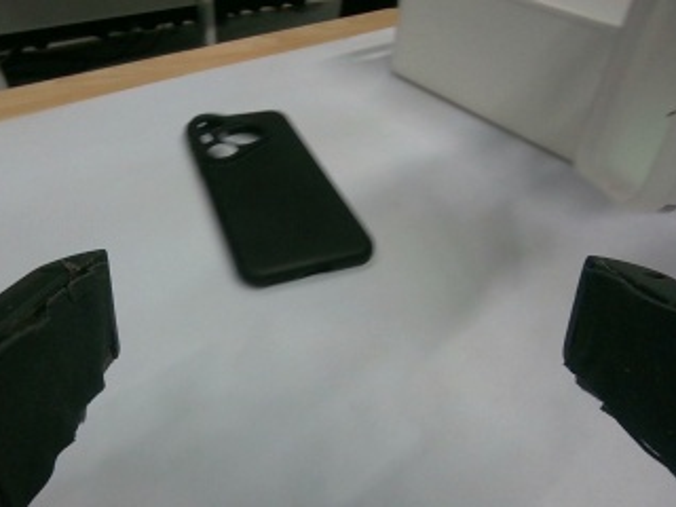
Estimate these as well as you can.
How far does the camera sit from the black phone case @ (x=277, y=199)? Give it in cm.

27.1 cm

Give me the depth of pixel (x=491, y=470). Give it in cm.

18.3 cm

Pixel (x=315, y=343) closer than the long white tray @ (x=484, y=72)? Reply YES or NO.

YES

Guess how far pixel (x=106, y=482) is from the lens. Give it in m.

0.158 m

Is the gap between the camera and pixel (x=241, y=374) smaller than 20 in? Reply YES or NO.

YES

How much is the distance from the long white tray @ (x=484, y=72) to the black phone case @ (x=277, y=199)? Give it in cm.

21.0 cm

